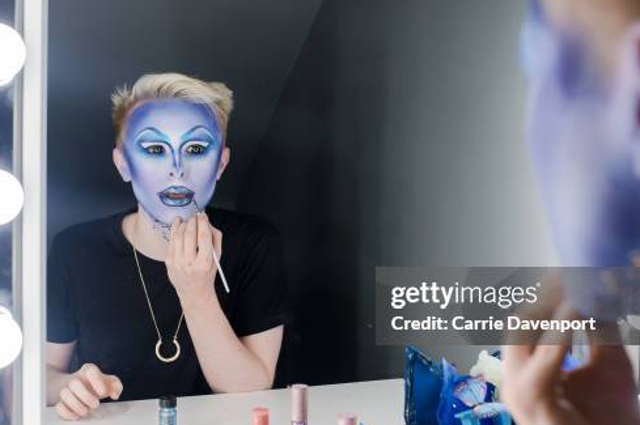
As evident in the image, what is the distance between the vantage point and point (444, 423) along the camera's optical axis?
0.87 metres

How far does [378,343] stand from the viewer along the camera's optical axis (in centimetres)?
89

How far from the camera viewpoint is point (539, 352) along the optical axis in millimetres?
766

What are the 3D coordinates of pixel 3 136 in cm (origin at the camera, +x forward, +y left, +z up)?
(69, 33, 8)

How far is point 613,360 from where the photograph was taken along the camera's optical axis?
784mm

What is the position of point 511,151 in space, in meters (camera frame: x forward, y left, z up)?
(0.85, -0.24, 0.08)

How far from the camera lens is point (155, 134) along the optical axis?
85 centimetres

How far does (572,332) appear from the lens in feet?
2.45

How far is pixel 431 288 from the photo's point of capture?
0.88m

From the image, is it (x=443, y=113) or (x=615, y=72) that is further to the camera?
(x=443, y=113)

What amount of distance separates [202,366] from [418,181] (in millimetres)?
393

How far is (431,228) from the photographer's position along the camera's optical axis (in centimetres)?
90

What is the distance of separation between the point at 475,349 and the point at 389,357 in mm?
116

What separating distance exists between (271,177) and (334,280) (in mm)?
167

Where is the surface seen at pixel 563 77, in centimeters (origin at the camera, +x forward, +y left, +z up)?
(74, -27, 15)

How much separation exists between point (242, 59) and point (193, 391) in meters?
0.46

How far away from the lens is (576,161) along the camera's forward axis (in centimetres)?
75

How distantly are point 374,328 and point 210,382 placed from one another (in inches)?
9.4

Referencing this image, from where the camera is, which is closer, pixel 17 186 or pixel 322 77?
pixel 17 186

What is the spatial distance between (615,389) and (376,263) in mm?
328

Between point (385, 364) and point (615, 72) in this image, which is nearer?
point (615, 72)
